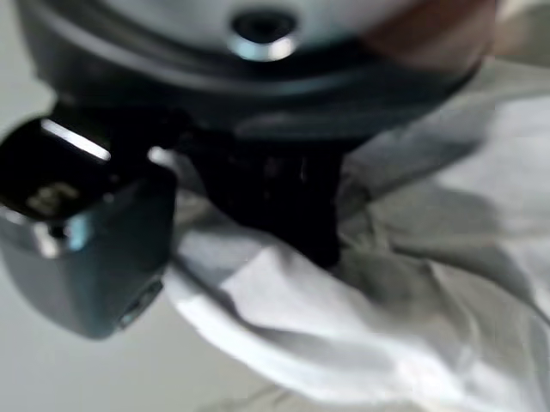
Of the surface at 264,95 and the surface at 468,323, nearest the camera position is the surface at 264,95.
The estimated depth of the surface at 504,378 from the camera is 3 inches.
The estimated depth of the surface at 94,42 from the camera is 2 inches.
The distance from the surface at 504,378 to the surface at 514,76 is 6 inches.
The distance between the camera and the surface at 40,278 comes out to 2 inches.
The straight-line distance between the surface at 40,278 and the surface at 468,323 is 5 inches.
